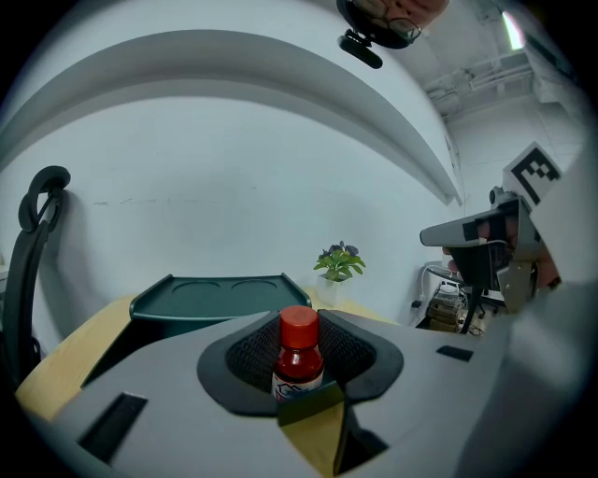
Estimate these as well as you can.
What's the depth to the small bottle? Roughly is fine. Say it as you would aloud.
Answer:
nine centimetres
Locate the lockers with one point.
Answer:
no lockers visible
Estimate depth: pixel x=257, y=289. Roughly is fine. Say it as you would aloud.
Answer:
twenty-three centimetres
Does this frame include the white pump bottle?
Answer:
no
